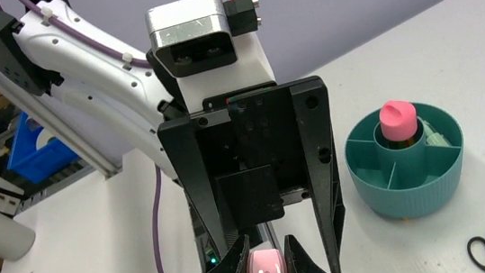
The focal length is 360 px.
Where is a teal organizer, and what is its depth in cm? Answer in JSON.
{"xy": [403, 193], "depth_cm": 42.9}
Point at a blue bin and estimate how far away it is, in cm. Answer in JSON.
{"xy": [35, 165], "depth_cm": 98.3}
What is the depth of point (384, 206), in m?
0.475
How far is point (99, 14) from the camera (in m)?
0.613
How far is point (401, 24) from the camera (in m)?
0.740
